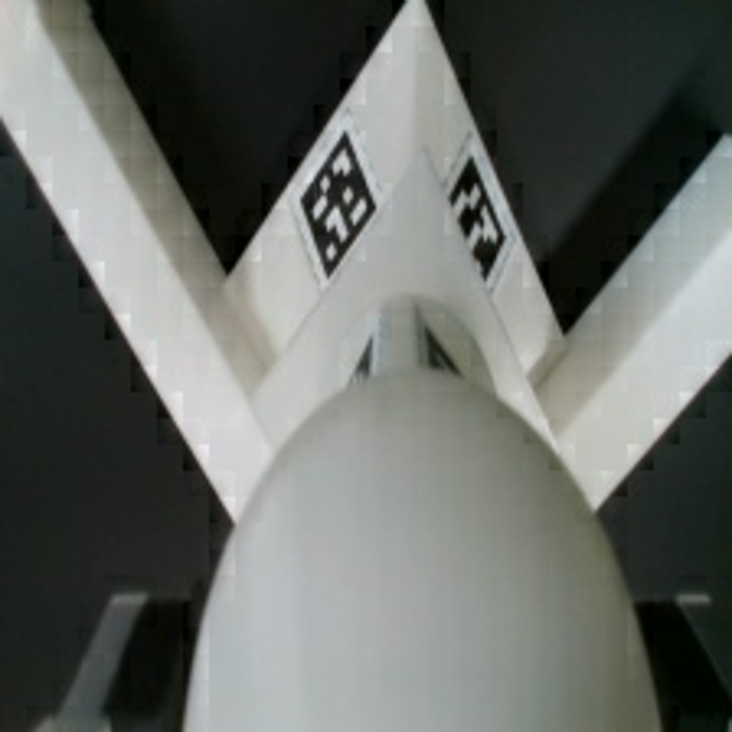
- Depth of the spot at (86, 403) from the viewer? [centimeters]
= 19.9
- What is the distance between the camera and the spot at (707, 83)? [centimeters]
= 17.7
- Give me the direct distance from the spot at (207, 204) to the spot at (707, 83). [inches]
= 6.9
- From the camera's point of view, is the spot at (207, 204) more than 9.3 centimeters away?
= Yes
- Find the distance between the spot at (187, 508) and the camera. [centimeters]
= 20.8
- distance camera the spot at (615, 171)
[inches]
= 7.2
